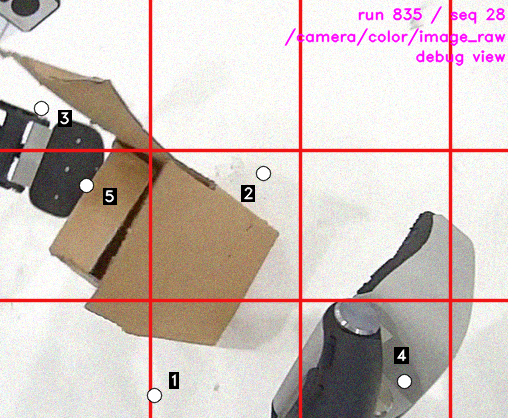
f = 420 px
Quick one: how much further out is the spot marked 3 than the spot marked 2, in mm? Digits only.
194
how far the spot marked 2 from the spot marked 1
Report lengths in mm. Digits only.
166
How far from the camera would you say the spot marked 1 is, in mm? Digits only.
274
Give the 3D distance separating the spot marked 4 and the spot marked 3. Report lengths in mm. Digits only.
518
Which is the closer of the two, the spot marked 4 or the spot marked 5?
spot marked 4
